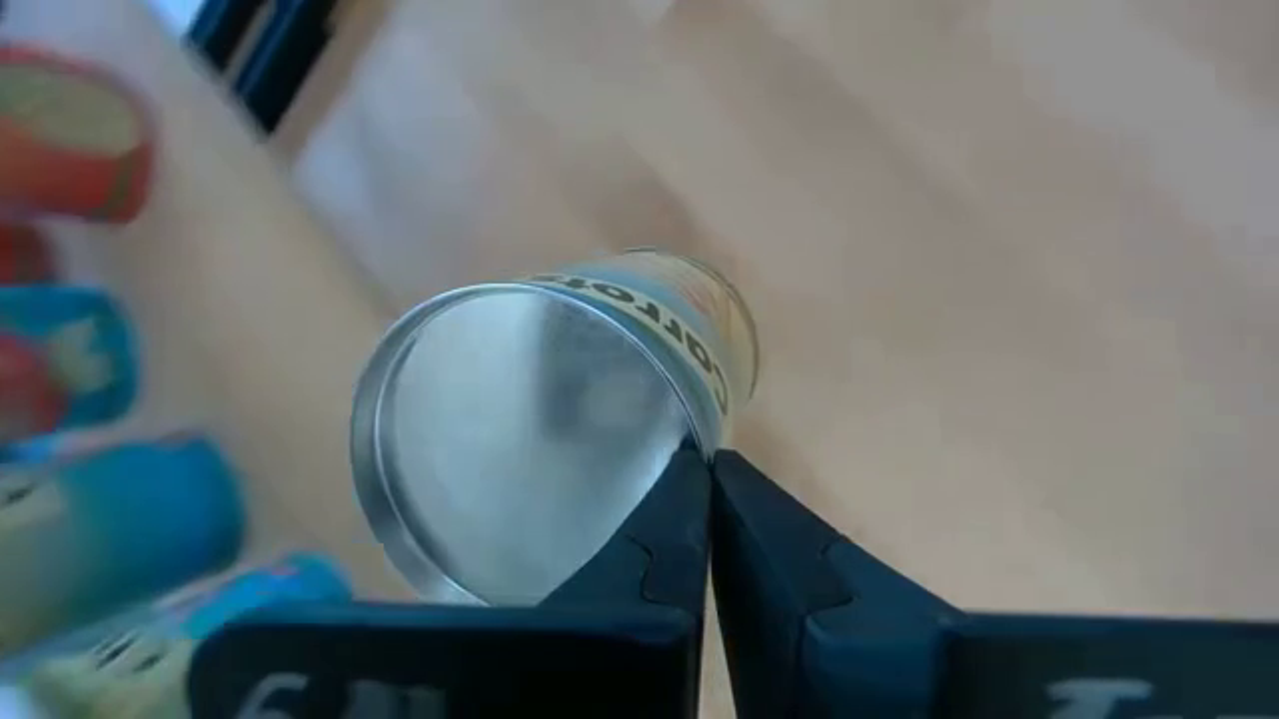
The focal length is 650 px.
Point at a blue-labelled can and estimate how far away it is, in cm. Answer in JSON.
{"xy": [60, 320], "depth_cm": 27.0}
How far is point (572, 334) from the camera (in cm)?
12.0
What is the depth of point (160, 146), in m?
0.277
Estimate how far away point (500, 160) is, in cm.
38.2
